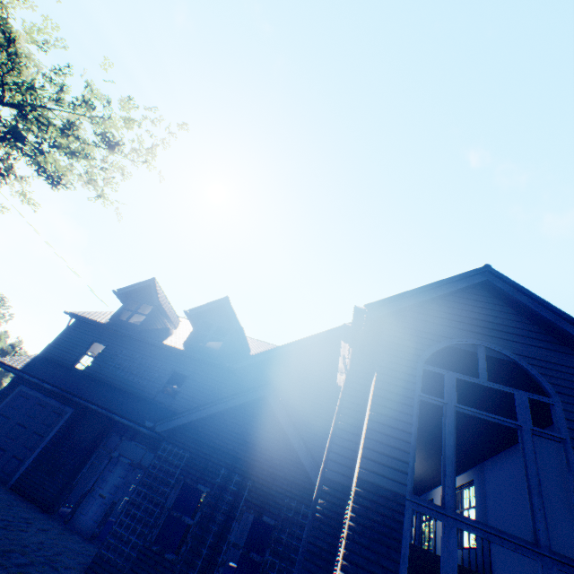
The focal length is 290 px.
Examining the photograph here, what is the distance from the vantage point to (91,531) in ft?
31.6

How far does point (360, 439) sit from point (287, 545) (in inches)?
139

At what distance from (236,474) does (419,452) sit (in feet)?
25.8

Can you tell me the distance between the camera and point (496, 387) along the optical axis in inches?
223

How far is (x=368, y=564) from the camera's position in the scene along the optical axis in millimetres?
4141

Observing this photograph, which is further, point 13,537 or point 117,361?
point 117,361

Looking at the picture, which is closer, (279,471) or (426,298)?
(426,298)

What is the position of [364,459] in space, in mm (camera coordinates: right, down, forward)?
(1358, 3022, 5023)

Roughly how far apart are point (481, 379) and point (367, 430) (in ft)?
8.49

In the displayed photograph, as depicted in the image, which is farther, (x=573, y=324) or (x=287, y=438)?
(x=287, y=438)

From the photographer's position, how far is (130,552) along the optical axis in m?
7.20

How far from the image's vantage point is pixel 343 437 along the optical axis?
20.8ft

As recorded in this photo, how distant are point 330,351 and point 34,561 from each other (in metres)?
10.8

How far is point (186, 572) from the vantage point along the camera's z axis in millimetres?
6859

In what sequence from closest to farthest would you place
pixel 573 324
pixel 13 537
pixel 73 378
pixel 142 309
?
1. pixel 573 324
2. pixel 13 537
3. pixel 73 378
4. pixel 142 309

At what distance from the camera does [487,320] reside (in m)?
6.71

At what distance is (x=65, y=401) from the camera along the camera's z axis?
12.7m

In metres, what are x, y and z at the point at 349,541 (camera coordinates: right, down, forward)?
(0.94, 3.83, 4.32)

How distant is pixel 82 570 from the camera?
279 inches

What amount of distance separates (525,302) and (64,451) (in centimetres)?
1608

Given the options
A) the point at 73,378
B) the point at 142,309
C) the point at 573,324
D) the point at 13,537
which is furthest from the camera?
the point at 142,309

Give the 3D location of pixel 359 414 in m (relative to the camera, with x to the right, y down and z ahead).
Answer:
(1.66, 2.95, 6.62)

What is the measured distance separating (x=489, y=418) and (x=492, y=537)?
1832 mm
